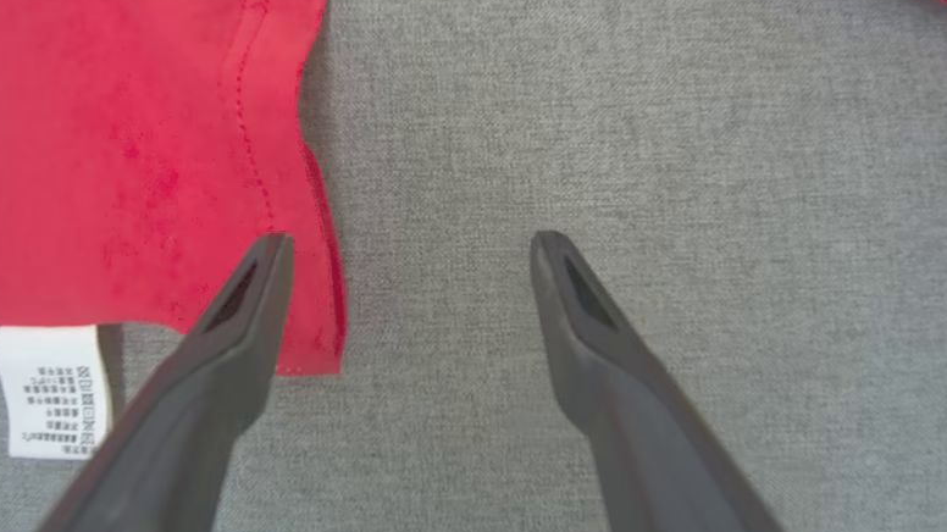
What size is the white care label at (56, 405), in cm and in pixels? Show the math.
Physical span ~ 3.1 cm
Edge pixels: (56, 328), (56, 460)
Apparent span = 460 - 328 = 132 px
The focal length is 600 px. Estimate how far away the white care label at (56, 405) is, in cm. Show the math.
Depth = focal length * physical span / apparent span = 600 * 3.1 / 132 = 14.1 cm
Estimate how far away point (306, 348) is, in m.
0.132
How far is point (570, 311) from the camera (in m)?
0.086
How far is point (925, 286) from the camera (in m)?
0.129
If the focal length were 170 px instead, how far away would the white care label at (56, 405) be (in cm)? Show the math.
Depth = focal length * physical span / apparent span = 170 * 3.1 / 132 = 4.0 cm
